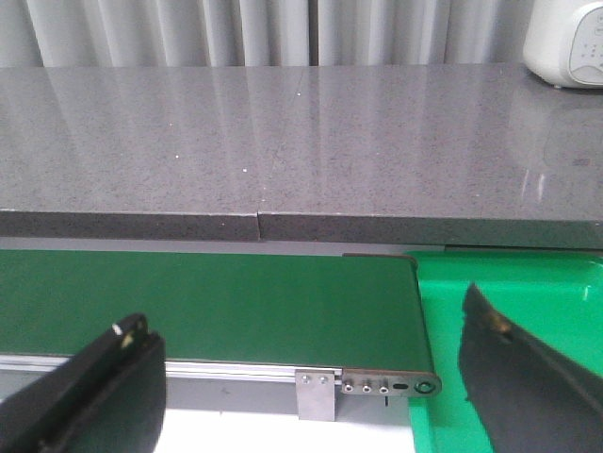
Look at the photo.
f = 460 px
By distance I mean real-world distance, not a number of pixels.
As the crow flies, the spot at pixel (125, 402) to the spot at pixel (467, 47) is 115.4 centimeters.
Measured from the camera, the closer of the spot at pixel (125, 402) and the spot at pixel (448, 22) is the spot at pixel (125, 402).
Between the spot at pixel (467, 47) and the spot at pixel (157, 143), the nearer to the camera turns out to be the spot at pixel (157, 143).
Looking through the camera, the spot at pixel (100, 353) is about 9.1 centimeters away.
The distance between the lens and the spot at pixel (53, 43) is 112.8 centimeters.
